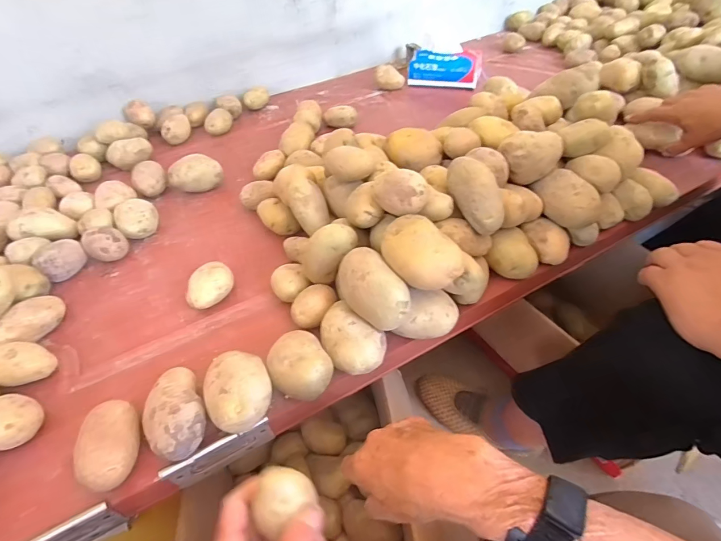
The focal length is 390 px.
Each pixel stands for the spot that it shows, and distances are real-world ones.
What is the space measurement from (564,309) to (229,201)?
0.779m

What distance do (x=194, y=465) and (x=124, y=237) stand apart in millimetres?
355

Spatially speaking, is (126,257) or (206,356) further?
(126,257)

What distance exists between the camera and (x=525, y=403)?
54.0 cm

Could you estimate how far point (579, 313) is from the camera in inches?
35.45

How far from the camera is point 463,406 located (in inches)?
28.70

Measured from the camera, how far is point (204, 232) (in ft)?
1.953

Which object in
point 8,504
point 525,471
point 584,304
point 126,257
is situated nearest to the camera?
point 525,471

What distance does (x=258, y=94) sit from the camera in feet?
2.868

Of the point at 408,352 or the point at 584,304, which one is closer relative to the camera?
the point at 408,352

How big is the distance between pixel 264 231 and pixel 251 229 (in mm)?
22

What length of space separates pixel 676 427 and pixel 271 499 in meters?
0.421

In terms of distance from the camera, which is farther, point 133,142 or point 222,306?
point 133,142

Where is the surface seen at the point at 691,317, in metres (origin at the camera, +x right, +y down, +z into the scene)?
(0.297, 0.043, 0.347)

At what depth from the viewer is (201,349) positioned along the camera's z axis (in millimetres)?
453

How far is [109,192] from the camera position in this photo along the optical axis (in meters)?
0.610

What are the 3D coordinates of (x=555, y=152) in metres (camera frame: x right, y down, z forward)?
(0.245, -0.148, 0.483)

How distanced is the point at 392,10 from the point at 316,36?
0.211 metres

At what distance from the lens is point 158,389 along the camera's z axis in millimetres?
371

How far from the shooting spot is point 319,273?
453 millimetres

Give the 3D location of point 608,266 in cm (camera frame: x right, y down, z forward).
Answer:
(52.0, -0.8, 80.9)

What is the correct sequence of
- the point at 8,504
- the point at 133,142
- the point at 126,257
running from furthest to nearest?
the point at 133,142
the point at 126,257
the point at 8,504

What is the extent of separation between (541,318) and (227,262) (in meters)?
0.512
